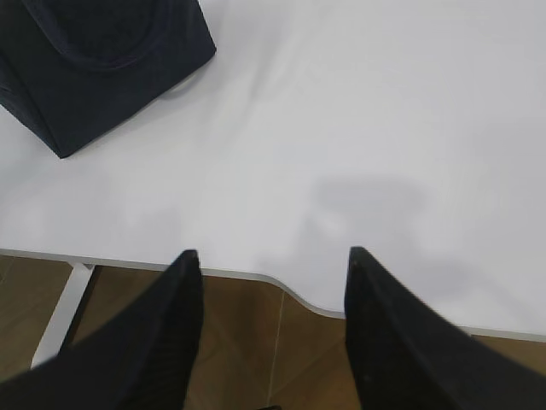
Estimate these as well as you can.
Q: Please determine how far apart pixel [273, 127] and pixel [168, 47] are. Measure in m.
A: About 0.133 m
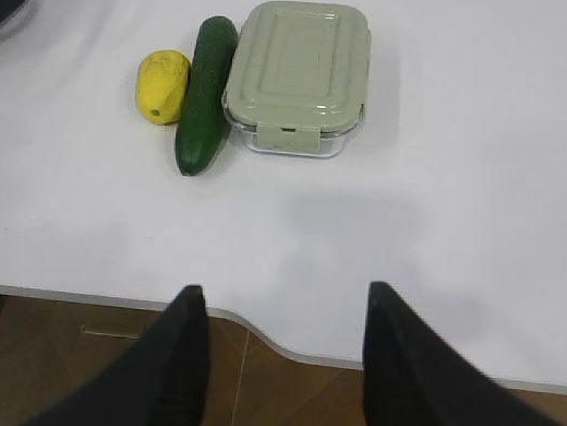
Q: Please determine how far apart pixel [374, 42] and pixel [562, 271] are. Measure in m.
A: About 0.263 m
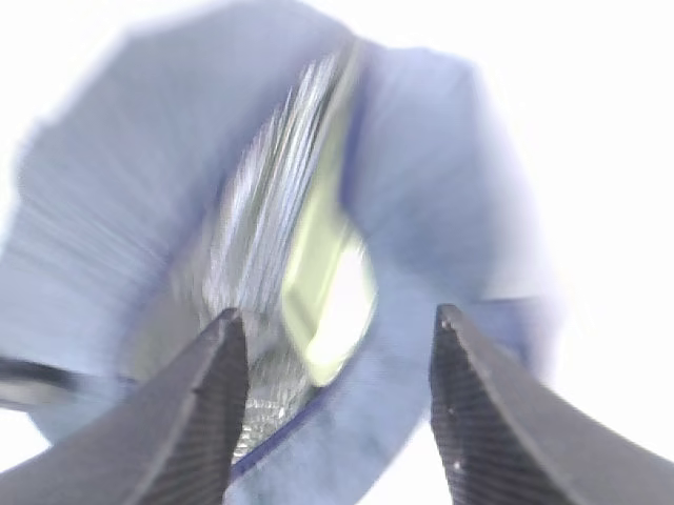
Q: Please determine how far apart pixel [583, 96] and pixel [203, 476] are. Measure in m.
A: About 0.186 m
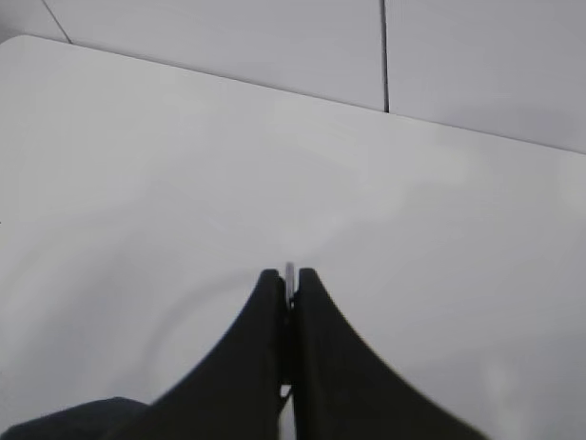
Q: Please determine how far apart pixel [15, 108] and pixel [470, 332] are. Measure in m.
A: About 0.504 m
